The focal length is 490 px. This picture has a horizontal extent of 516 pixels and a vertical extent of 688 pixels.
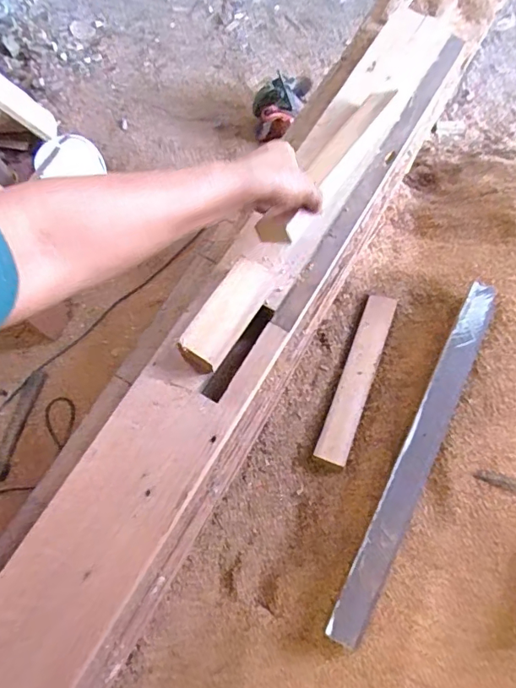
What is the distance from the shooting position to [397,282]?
0.953m

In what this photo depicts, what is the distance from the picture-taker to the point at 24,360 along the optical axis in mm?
1405

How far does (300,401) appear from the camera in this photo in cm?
83.1

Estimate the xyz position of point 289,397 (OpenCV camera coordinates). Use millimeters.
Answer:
(51, 90, 823)

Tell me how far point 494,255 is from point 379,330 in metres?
0.269

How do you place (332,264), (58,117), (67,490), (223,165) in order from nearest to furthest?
1. (223,165)
2. (67,490)
3. (332,264)
4. (58,117)

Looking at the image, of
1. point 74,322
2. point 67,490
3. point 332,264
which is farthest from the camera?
point 74,322

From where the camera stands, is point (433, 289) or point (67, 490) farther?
point (433, 289)

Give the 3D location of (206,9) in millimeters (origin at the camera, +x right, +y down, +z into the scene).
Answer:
(-197, -1254, 1874)

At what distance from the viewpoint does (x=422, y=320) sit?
2.977 ft

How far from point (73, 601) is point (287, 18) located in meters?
2.024

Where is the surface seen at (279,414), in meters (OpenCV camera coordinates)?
(0.035, 0.116, 0.804)

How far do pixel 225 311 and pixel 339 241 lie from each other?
21.3cm

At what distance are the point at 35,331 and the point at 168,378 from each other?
0.996 m

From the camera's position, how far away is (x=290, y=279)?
660mm

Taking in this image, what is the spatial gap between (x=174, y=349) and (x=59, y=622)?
0.323 meters

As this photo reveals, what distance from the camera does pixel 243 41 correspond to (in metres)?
1.789

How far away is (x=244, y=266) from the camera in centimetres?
61.1

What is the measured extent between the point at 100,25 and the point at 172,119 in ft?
1.865

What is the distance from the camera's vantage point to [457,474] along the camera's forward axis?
2.521 ft

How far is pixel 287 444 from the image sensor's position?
80.4 centimetres

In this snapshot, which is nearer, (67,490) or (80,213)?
(80,213)

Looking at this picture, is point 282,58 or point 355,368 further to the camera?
point 282,58
